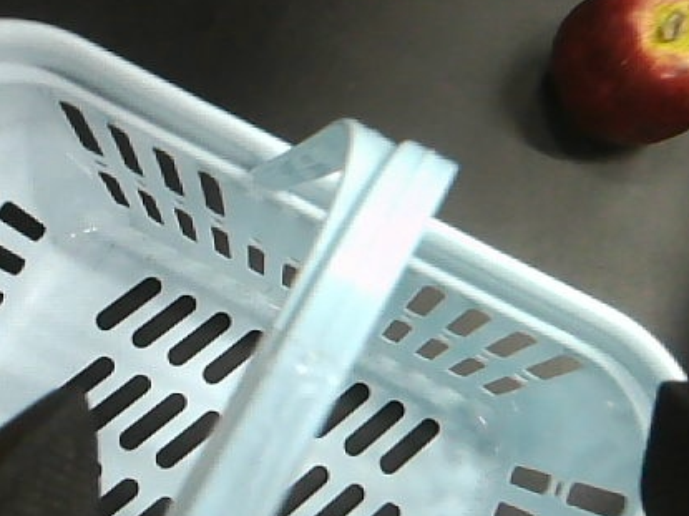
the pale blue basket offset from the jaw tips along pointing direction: 0.160 m
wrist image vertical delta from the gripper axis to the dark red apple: Up by 0.014 m
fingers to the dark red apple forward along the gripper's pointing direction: 0.249 m
